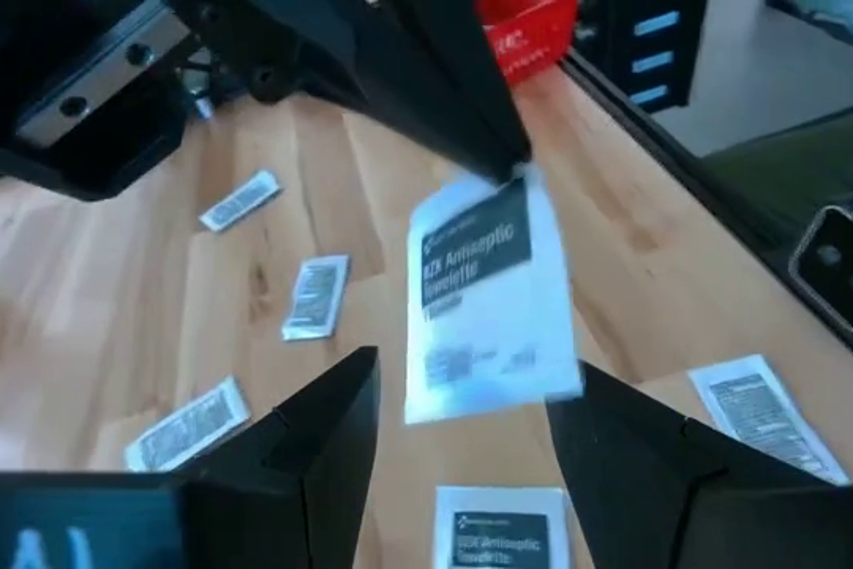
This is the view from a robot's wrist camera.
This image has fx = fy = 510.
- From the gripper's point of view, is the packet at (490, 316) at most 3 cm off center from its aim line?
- yes
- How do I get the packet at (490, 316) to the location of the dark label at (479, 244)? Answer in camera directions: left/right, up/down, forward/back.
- left: 0.1 cm, up: 1.6 cm, forward: 0.9 cm
